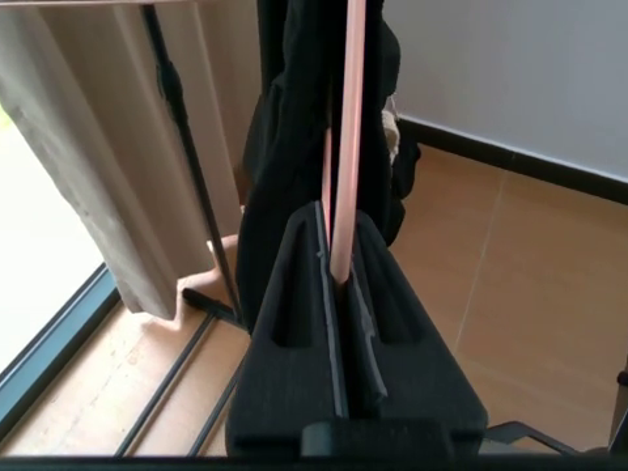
Depth-wise, the surface at column 540, row 52 or the surface at column 47, row 374: which comes first?
surface at column 47, row 374
Find the depth of the surface at column 588, row 310. [m] Digits only.
1.25
For this image, determine the depth of the surface at column 160, row 310. [m] Digits only.
1.16
The surface at column 449, row 287 is less than 0.6 m from camera, true?
No.
